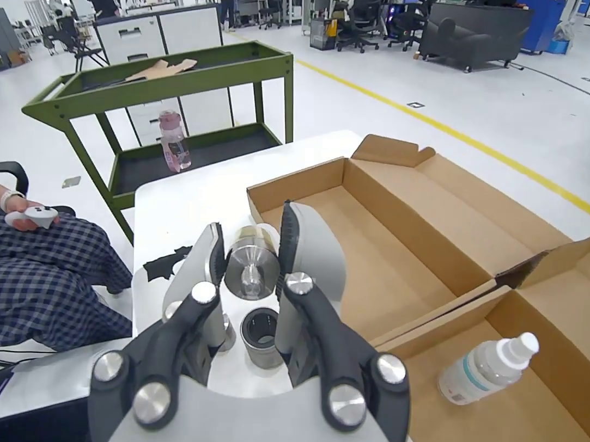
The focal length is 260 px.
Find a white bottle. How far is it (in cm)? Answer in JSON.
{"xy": [485, 369], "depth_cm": 20.5}
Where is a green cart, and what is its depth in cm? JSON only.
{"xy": [166, 84], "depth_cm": 68.1}
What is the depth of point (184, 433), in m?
0.05
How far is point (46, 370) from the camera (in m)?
0.59
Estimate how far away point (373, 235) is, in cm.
44.2
